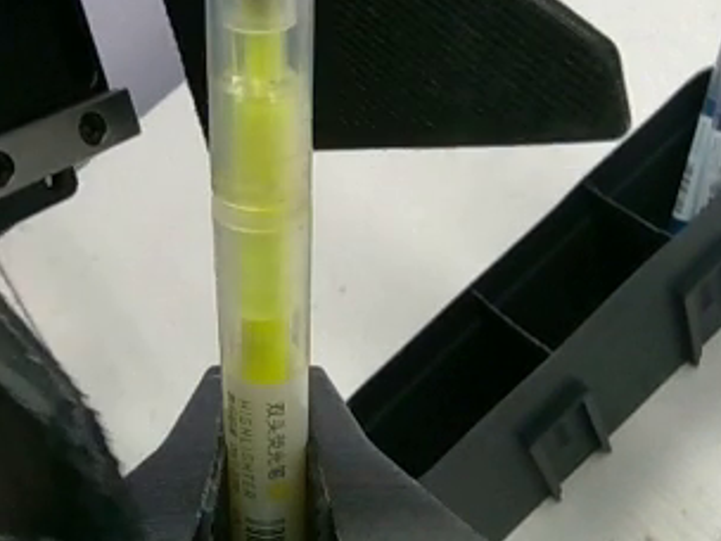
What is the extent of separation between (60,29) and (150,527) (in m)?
0.11

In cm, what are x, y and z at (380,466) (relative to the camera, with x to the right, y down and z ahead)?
(0.2, 2.1, 10.2)

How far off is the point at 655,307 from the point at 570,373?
0.05m

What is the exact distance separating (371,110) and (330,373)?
39.2 centimetres

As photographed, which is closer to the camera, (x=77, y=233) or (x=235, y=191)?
(x=235, y=191)

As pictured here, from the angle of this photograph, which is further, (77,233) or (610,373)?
(77,233)

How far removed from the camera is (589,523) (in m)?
0.43

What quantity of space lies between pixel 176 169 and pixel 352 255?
0.573 feet

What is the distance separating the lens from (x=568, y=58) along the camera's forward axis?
12.3 centimetres

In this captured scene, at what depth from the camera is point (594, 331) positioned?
382mm

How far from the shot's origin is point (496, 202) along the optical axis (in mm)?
550

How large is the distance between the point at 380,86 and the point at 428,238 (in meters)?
0.41

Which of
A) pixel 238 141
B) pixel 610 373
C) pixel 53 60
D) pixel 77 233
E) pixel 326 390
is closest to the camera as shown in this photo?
pixel 238 141

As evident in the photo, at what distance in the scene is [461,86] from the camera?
13.3 centimetres

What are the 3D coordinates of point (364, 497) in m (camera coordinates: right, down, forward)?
(0.000, 0.022, 0.093)

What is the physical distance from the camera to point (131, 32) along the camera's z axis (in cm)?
71.8

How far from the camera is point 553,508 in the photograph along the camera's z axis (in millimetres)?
441

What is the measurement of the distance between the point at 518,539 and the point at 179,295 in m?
0.27

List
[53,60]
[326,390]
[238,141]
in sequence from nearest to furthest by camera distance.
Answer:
[238,141], [326,390], [53,60]

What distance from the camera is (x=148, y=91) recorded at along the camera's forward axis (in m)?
0.75

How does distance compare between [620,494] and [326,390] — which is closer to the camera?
[326,390]

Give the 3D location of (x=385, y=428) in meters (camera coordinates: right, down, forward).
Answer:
(0.010, 0.069, 0.412)

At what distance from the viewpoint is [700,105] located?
0.43 meters
